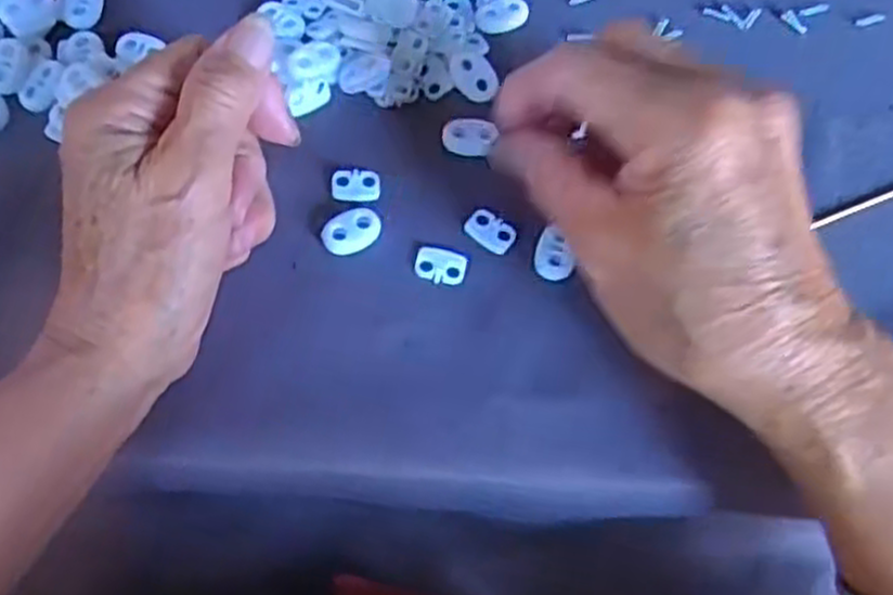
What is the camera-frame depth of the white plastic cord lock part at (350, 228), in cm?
31.8
